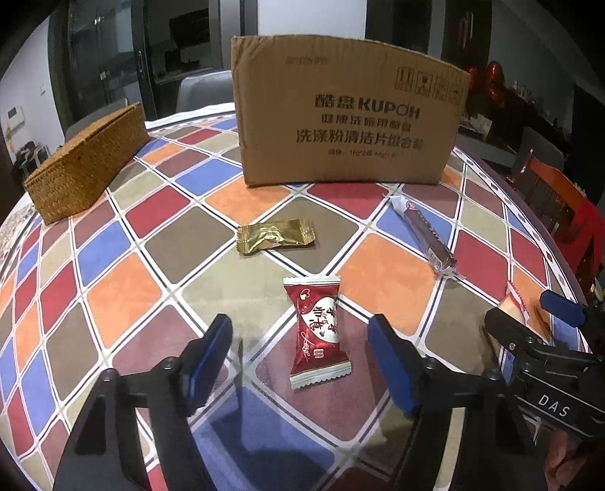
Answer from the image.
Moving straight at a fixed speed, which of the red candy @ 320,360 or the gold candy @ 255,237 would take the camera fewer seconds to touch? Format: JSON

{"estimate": "the red candy"}

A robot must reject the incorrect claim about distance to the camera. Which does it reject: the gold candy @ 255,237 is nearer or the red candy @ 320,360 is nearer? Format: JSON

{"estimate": "the gold candy is nearer"}

